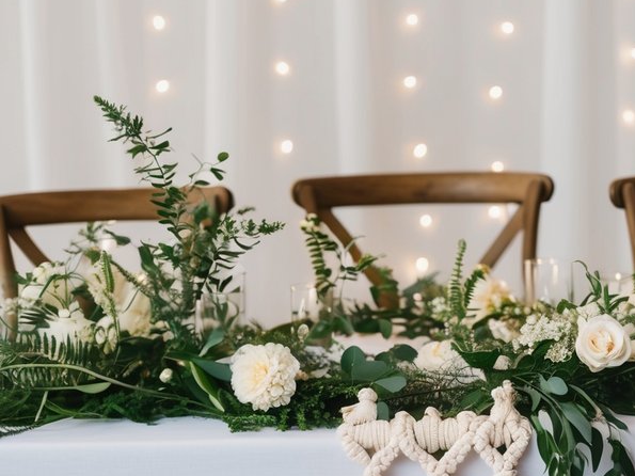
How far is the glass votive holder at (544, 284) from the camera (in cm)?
191.0
